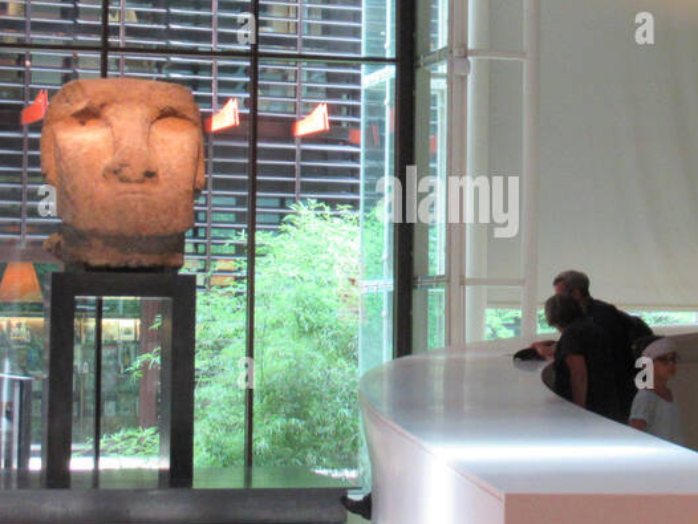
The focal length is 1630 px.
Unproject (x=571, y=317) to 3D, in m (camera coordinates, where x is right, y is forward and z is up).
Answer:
(1.10, 8.02, -0.28)

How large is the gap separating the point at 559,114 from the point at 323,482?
23.1ft

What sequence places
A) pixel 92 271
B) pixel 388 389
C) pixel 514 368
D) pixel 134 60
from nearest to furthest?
1. pixel 388 389
2. pixel 514 368
3. pixel 92 271
4. pixel 134 60

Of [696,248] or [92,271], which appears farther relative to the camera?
[696,248]

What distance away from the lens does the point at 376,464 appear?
7067 mm

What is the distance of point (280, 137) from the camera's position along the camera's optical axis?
17.2m

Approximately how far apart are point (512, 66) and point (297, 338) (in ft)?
13.6

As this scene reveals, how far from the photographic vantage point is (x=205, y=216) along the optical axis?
1707 cm

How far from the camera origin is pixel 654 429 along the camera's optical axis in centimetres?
772

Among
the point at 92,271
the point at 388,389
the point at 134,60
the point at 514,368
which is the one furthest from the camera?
the point at 134,60

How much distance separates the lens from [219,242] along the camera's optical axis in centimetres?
1710

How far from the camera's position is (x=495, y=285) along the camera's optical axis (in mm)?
17296

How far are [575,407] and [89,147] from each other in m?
7.19

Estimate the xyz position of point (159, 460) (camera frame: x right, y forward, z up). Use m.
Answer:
(-1.61, 14.11, -1.71)

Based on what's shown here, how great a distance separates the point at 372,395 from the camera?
7.21m

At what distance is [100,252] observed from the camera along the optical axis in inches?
523

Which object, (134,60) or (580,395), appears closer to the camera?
(580,395)

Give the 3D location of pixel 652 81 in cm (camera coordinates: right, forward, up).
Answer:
(364, 1940, 217)

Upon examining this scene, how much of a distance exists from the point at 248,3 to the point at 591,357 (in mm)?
10083

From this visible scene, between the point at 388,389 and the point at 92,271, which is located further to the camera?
the point at 92,271

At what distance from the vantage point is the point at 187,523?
13.0 metres

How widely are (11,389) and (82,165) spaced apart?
3.47m

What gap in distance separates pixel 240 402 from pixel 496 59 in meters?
4.41
